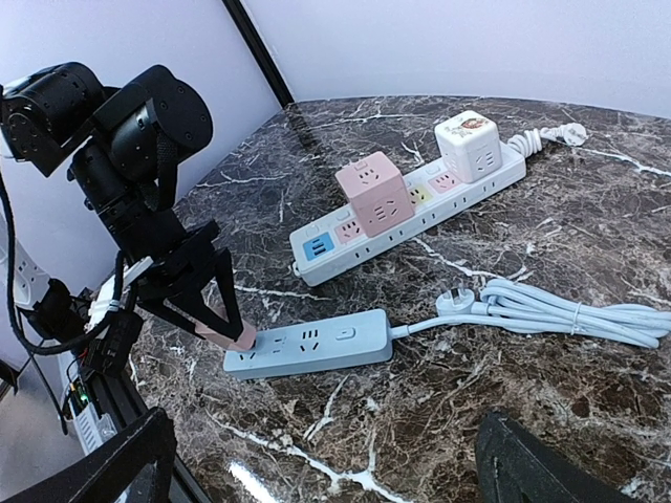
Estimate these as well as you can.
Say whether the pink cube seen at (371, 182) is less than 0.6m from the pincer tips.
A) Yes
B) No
A)
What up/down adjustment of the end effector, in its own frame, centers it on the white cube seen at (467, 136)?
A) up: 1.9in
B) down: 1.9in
A)
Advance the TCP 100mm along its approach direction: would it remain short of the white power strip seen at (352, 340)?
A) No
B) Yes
B)
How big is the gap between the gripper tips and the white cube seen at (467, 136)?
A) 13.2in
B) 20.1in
A)
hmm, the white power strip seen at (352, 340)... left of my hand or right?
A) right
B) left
A)
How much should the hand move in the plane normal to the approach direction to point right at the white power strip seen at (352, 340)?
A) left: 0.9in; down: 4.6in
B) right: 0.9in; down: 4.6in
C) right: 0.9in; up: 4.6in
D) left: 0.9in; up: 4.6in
B)
